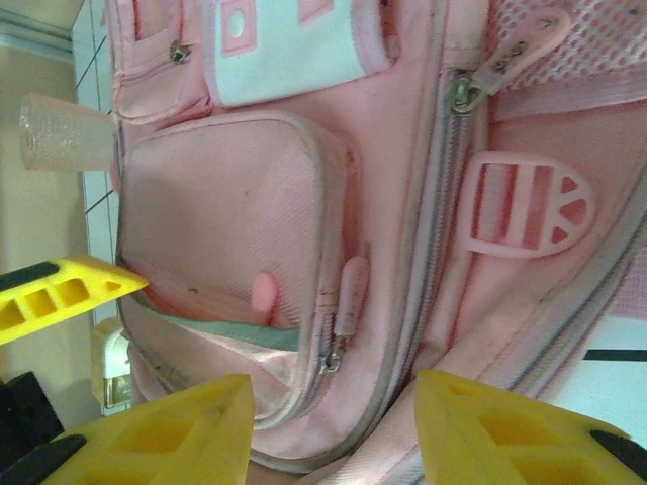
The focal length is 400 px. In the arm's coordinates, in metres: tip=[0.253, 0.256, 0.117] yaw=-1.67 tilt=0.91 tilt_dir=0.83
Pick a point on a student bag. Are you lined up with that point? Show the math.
Student bag: at (233, 201)
Where the gripper would land if it went straight down: (448, 353)
Offset right in the picture ≈ -0.101 m
Offset up in the picture ≈ 0.060 m
Picture right, in the arm's axes = (cos(yaw), sin(yaw)) = (cos(-1.67), sin(-1.67)) = (-0.099, -0.995)
Picture up, in the arm's axes = (-sin(yaw), cos(yaw)) = (0.995, -0.099)
Move = offset right × picture right + offset up × picture up = -0.101 × (-0.099, -0.995) + 0.060 × (0.995, -0.099) = (0.070, 0.095) m
Target = tip + move = (0.253, 0.256) + (0.070, 0.095) = (0.323, 0.351) m
Length of the move = √(0.070² + 0.095²) = 0.118 m
Lined up (within 0.02 m)? 0.118 ≥ 0.02, so no
